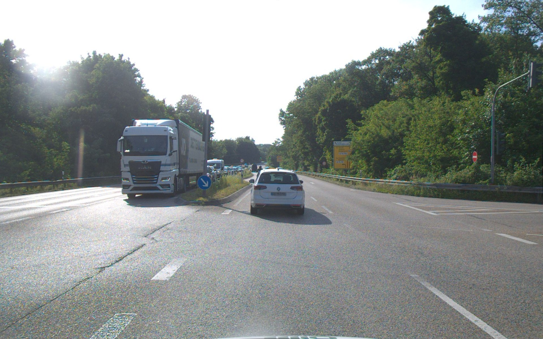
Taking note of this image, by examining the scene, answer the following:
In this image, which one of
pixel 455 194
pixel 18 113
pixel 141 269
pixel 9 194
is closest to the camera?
pixel 141 269

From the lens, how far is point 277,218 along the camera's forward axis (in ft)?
45.0

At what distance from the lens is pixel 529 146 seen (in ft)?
88.2

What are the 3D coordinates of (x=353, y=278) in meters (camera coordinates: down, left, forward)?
(1.48, -1.09, 6.35)

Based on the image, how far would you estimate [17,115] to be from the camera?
42.7 meters

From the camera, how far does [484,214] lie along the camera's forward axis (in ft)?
53.1

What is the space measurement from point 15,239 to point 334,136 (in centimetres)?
6277

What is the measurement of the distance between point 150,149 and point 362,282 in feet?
59.7

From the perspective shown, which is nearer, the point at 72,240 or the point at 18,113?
the point at 72,240

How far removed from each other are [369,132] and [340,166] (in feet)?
52.7

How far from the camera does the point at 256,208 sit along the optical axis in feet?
46.5

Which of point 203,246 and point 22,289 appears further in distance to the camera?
point 203,246

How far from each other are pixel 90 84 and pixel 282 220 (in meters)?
50.0

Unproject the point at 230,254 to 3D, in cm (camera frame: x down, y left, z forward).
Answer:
(147, 80, 806)

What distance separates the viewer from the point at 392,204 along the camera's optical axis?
65.1ft

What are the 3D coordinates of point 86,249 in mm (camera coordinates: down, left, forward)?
(1439, 3453, 8313)

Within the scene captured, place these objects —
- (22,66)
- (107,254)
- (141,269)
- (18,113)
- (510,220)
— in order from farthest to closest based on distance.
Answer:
(22,66) → (18,113) → (510,220) → (107,254) → (141,269)

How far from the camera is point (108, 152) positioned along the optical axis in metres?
59.5

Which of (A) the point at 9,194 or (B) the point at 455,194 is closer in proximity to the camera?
(B) the point at 455,194

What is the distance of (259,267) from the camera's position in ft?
22.7

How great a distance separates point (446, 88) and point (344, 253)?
47266mm

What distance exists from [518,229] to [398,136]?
34680mm

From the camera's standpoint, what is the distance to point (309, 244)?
362 inches
